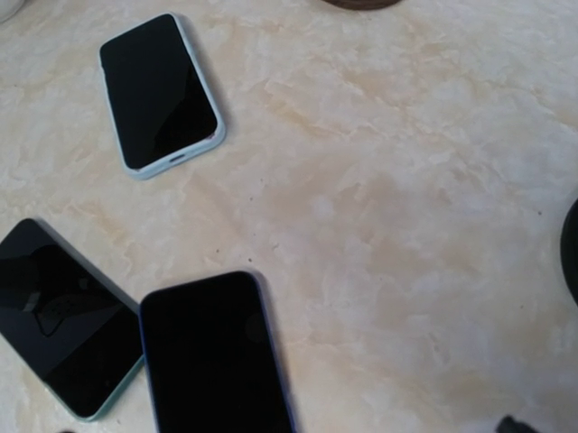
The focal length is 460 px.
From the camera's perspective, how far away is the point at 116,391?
243 mm

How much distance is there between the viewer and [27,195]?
324mm

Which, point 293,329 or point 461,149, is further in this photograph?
point 461,149

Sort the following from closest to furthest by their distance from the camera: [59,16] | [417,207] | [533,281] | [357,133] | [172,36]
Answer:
[533,281] → [417,207] → [357,133] → [172,36] → [59,16]

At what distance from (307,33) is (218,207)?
0.158 m

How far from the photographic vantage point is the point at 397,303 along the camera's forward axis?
0.808 ft

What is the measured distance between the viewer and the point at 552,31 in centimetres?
30.8

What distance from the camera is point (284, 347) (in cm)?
24.6

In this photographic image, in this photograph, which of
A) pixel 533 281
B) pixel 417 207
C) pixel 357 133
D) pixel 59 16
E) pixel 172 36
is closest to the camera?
pixel 533 281

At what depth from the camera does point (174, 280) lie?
0.899 ft

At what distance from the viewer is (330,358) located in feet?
0.787

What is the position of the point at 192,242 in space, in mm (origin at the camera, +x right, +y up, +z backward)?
(-57, -16, -283)

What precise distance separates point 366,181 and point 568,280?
0.434 ft

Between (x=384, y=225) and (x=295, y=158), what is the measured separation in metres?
0.073

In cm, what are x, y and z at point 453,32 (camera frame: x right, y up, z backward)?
(12.7, 13.9, -32.1)

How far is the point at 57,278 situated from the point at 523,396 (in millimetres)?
285

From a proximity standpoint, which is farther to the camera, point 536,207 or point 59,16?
point 59,16

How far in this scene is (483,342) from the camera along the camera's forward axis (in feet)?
0.752

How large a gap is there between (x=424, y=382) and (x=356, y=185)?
12.2 cm

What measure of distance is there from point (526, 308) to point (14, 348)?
30.9 centimetres

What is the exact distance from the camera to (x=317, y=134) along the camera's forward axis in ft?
0.989

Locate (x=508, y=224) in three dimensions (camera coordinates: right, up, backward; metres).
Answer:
(0.131, -0.004, -0.254)
